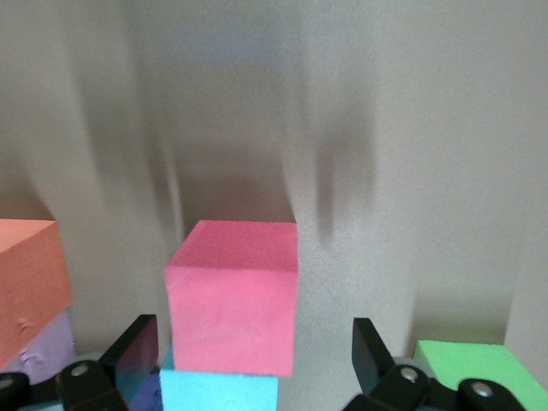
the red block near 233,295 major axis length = 8.1 cm
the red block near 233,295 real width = 5.3 cm
